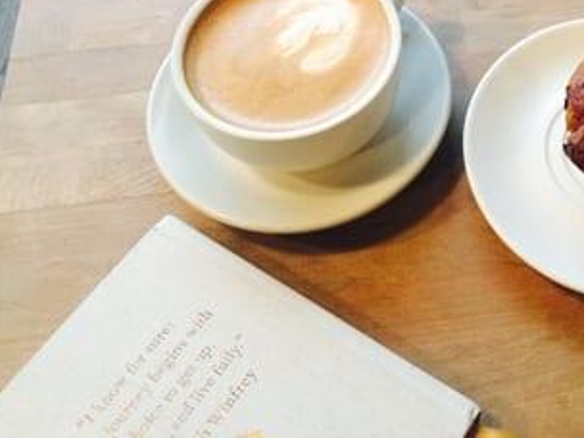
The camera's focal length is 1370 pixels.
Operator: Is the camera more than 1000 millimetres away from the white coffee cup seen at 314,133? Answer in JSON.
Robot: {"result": false}
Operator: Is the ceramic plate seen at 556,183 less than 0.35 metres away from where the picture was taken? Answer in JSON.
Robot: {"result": false}
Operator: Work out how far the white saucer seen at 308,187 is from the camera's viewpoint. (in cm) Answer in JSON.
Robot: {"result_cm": 70.3}
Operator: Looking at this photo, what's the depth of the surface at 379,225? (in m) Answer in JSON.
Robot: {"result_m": 0.705}
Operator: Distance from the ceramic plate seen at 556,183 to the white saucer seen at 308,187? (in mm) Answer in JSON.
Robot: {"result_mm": 127}
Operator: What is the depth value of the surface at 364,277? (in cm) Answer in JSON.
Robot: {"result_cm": 68.5}
